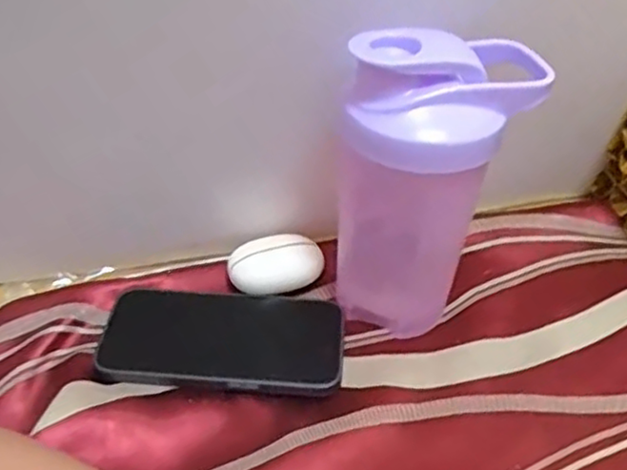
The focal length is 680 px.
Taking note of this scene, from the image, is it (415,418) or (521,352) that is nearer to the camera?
(415,418)

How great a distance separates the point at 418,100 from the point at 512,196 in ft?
0.704

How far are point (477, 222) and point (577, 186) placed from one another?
103 millimetres

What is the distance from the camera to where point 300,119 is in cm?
40.9

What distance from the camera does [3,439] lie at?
0.986ft

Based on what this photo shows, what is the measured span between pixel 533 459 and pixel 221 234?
243mm

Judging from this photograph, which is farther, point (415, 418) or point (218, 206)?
point (218, 206)

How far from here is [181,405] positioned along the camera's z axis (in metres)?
0.383

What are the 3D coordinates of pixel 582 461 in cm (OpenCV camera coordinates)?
(14.4, 12.2, 37.2)

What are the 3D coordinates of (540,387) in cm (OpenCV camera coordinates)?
(13.4, 9.1, 41.0)

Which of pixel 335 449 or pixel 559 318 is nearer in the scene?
pixel 335 449

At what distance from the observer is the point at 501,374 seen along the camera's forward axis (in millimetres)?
414

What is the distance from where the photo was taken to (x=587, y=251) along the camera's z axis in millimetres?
504

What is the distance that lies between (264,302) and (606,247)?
0.835 ft

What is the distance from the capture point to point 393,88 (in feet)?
1.160

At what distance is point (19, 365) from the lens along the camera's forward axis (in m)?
0.385

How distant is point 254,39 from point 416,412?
0.729 feet

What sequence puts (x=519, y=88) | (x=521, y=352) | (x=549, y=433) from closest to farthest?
1. (x=519, y=88)
2. (x=549, y=433)
3. (x=521, y=352)

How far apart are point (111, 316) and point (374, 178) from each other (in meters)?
0.188

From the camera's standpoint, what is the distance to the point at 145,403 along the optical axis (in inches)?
14.94

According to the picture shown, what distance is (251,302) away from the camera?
0.446 metres

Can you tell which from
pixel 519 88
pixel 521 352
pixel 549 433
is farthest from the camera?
pixel 521 352

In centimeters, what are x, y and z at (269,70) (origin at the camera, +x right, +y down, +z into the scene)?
(-2.5, -8.9, 37.4)
